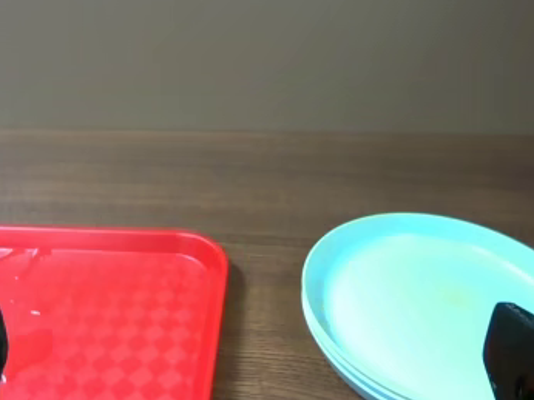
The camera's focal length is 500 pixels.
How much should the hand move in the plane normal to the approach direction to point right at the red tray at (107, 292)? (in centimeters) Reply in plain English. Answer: The in-plane displacement from the gripper axis to the red tray at (107, 292) amounts to 10.4 centimeters to the left and 18.4 centimeters down.
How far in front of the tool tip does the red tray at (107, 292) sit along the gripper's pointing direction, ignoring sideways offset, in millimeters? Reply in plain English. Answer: Depth-wise, along the approach, the red tray at (107, 292) lies in front of the fingers by 218 millimeters.
